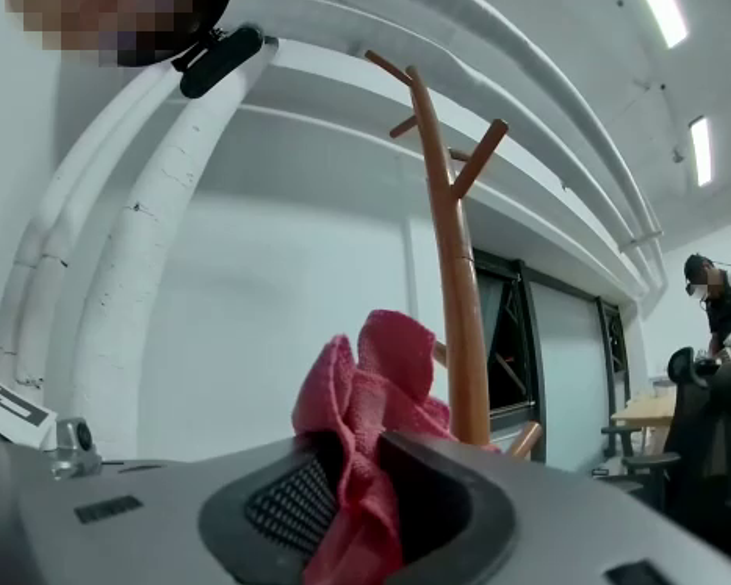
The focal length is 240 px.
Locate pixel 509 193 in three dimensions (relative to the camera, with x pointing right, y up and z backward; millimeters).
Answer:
(737, 524, -1083)

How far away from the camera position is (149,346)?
361mm

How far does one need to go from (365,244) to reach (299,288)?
220mm

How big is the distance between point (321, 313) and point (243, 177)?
0.420 m

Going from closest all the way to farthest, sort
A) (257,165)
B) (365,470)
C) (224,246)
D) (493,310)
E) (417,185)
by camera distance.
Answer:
(365,470), (224,246), (257,165), (417,185), (493,310)

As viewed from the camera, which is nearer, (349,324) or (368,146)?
(349,324)

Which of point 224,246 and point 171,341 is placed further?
point 224,246

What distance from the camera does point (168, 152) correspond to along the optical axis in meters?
0.260

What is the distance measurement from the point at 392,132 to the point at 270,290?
0.406 m

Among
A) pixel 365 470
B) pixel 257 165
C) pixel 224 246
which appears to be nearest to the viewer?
pixel 365 470

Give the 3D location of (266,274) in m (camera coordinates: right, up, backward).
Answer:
(-0.220, 0.043, -0.507)

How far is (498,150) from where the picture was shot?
90.4 centimetres

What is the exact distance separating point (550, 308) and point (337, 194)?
1684mm

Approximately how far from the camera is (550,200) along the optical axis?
111.1 cm

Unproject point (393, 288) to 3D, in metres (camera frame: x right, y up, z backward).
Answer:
(0.075, 0.011, -0.624)

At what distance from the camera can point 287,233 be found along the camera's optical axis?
0.558 m

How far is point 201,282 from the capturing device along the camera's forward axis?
44.4cm

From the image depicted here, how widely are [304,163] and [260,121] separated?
0.230m

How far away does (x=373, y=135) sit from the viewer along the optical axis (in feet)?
2.659

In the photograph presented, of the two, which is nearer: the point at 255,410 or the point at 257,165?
the point at 255,410

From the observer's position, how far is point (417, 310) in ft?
1.972

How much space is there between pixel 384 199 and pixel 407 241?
0.529ft

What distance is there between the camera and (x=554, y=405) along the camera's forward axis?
4.030ft
